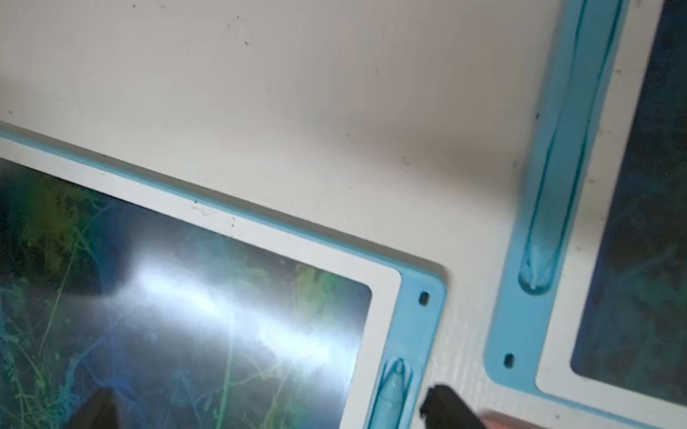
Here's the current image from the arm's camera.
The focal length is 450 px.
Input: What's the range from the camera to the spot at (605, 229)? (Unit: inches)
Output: 6.5 in
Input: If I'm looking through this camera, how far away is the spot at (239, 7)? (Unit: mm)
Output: 166 mm
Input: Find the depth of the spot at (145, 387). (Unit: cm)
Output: 20.1 cm
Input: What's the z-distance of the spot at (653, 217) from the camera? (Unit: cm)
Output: 16.5 cm
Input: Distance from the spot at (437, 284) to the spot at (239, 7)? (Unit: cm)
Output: 12.3 cm
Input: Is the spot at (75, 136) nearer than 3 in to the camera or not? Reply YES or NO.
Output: NO
